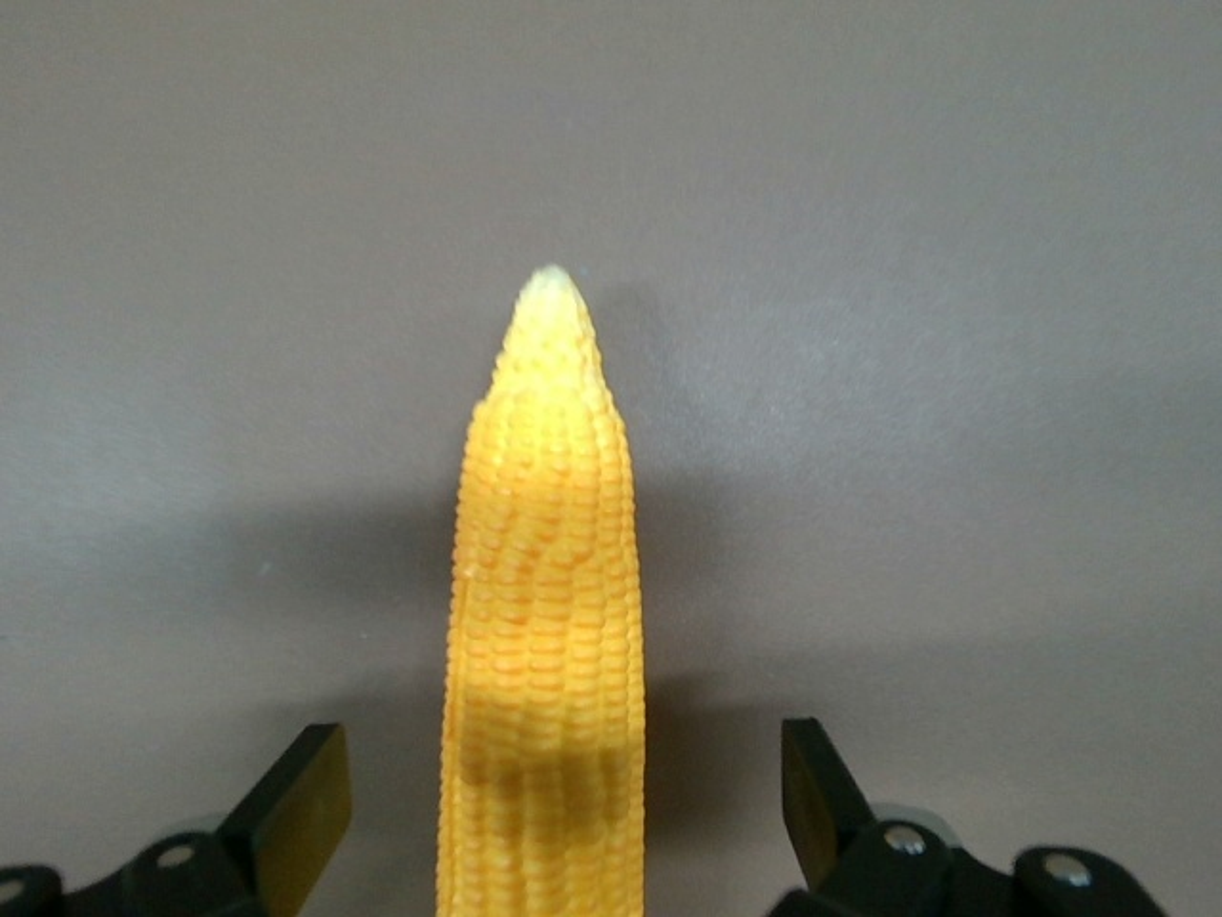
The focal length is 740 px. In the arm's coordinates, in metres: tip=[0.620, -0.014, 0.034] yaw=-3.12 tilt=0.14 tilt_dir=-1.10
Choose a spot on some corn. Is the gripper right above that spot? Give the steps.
Corn: pixel (541, 831)
Where the gripper would land: (567, 730)
Error right in the image ≈ -0.005 m
Error up in the image ≈ -0.022 m
Image right, in the arm's axes = (cos(yaw), sin(yaw)) = (cos(-3.12), sin(-3.12)) = (-1.000, -0.022)
Image up, in the arm's axes = (-sin(yaw), cos(yaw)) = (0.022, -1.000)
Move = error right * image right + error up * image up = -0.005 * (-1.000, -0.022) + (-0.022) * (0.022, -1.000) = (0.005, 0.022) m
Goal = tip + move = (0.620, -0.014) + (0.005, 0.022) = (0.625, 0.008) m
Distance to move = sqrt(0.005^2 + 0.022^2) = 0.023 m
Lined up (within 0.02 m)? 0.023 >= 0.02, so no
